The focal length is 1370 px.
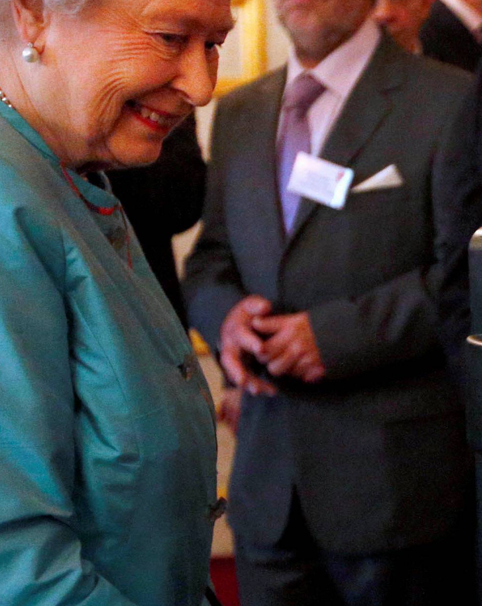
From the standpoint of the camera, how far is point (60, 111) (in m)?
1.29

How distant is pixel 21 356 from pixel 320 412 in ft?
5.03

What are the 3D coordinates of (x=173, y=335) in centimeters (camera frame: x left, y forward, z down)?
(7, 136, 3)

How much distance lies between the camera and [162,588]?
1.28 m

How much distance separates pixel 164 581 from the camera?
128 centimetres

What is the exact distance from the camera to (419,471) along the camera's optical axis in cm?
256

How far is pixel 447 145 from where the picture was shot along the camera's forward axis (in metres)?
2.57

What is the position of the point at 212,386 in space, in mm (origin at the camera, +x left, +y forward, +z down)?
(99, 4822, 292)

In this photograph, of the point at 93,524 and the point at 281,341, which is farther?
the point at 281,341

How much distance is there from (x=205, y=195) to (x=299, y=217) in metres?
0.23

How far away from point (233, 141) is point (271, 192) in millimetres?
193

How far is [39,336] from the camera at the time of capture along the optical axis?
1.15 metres

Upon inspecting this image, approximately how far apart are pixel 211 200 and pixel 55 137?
162cm

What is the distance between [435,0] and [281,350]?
237cm

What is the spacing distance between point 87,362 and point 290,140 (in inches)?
65.8

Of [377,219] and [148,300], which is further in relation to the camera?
[377,219]

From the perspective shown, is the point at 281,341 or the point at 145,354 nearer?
the point at 145,354

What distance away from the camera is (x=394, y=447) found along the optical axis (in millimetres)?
2562

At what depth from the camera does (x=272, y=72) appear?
2.94 m

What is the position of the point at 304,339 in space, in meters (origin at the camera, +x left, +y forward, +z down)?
(-0.12, 2.56, 0.07)

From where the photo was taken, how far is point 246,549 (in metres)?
2.70
